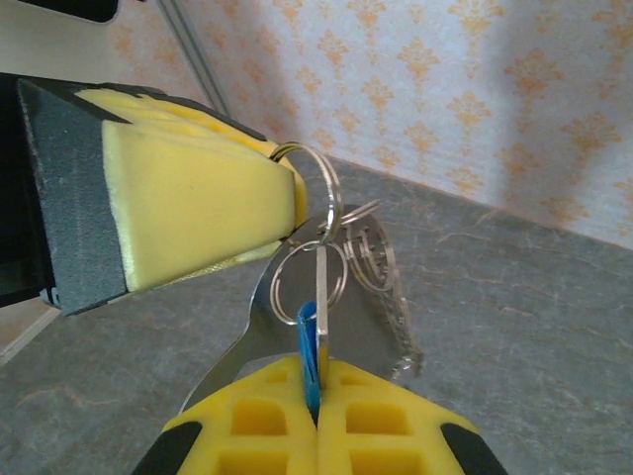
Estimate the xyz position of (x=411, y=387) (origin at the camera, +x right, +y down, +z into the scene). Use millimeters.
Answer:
(109, 183, 460)

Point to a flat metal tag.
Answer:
(243,342)

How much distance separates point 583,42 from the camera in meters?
0.38

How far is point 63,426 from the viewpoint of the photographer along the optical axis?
0.54 m

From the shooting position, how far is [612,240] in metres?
0.51

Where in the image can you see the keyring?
(318, 193)

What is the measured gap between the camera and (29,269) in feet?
0.34

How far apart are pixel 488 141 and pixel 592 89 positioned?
0.14m

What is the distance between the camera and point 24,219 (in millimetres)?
100

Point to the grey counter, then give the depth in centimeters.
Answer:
(514, 327), 47.5 centimeters

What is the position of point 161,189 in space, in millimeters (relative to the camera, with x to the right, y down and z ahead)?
(-33, -9, 79)

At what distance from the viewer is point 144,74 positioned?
2.442ft

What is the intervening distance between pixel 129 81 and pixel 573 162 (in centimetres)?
74.8

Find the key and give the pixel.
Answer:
[311,346]

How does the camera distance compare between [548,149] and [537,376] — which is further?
[548,149]

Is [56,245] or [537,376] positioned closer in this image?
[56,245]

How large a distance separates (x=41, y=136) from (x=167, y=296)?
601mm

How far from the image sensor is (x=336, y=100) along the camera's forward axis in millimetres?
654

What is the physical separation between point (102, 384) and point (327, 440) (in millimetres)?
632

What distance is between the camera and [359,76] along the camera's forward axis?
23.13 inches
